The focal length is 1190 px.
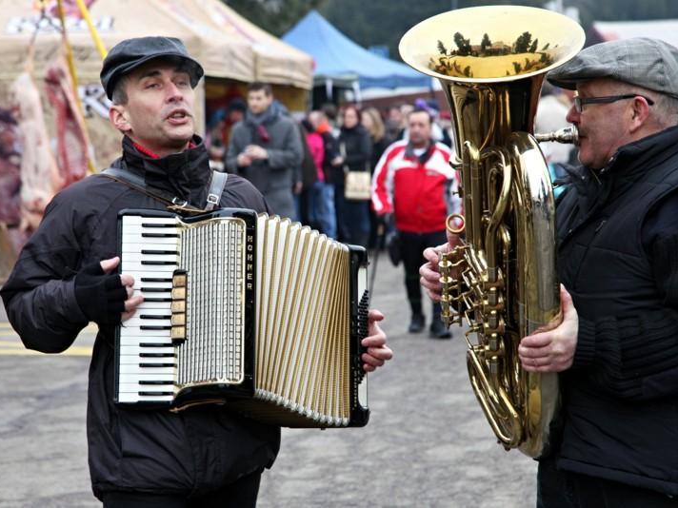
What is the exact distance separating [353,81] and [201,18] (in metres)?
8.53

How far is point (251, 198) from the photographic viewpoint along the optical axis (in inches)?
143

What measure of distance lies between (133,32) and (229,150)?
3.34 meters

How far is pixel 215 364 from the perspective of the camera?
3238 mm

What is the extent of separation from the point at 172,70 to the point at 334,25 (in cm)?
6063

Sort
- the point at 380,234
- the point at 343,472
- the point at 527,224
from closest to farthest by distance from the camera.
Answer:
1. the point at 527,224
2. the point at 343,472
3. the point at 380,234

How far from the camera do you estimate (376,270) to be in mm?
15319

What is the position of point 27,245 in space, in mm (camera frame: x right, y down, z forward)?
(-898, -23, 3435)

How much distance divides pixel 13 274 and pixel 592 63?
68.2 inches

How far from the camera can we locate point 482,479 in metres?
6.08

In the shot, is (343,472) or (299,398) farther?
(343,472)

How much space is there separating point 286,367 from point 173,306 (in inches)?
16.1

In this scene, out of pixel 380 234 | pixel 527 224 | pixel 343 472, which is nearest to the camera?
pixel 527 224

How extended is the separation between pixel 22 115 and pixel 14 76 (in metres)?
0.44

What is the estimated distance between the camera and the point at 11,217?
1356cm

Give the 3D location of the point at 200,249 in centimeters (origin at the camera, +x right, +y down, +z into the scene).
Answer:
(-38, -1, 327)

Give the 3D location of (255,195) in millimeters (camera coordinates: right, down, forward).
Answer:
(-257, -181, 3681)

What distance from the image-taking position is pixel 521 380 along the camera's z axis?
327 cm

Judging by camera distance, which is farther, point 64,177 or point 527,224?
point 64,177

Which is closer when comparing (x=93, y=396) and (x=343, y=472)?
(x=93, y=396)

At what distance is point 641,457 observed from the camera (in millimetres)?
3165

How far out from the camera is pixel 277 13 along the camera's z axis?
34476 millimetres

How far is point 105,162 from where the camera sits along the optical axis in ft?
44.8
